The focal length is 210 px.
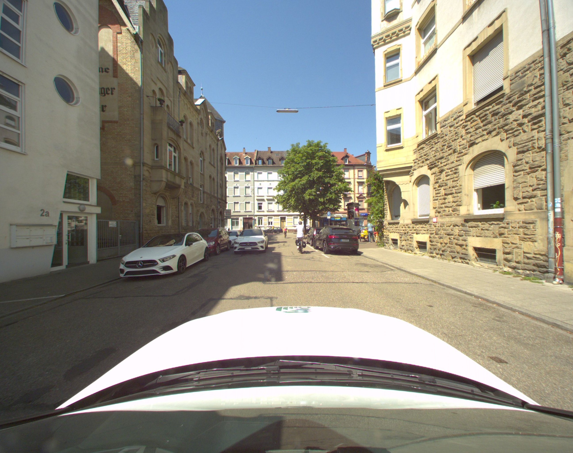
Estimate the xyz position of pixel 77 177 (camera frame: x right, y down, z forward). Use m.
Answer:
(-9.32, -2.06, 9.38)

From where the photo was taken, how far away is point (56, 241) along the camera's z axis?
766cm

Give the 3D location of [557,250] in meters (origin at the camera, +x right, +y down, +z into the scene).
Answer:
(6.52, 0.62, 5.23)

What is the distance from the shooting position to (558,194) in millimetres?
5255

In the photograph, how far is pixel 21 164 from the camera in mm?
6751

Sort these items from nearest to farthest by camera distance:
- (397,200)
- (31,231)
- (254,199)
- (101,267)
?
1. (31,231)
2. (101,267)
3. (397,200)
4. (254,199)

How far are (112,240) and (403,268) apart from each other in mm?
13429

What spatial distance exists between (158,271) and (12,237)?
4.42 meters

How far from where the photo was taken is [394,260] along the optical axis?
9.54 meters

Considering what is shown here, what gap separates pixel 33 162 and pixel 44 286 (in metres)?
4.21

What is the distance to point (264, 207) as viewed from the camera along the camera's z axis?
50.5m

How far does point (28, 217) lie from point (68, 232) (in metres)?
1.56

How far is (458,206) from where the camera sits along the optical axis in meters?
8.25

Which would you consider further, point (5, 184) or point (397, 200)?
point (397, 200)

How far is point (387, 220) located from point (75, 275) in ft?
49.1

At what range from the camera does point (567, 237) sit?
5.13 meters

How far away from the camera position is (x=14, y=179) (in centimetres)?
656

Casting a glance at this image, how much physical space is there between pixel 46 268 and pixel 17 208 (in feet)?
6.97

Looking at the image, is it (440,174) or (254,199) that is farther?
(254,199)

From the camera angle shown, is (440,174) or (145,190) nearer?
(440,174)

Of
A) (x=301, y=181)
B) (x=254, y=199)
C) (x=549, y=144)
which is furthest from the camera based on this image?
(x=254, y=199)

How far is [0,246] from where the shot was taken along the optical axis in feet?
20.4

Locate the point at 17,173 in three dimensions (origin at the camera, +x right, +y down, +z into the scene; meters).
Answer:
(-8.47, -1.59, 6.66)
